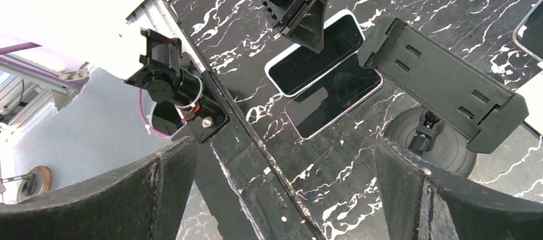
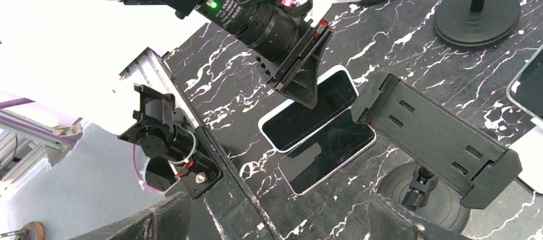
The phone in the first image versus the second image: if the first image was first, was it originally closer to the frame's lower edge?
no
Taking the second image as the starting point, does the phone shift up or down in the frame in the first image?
up
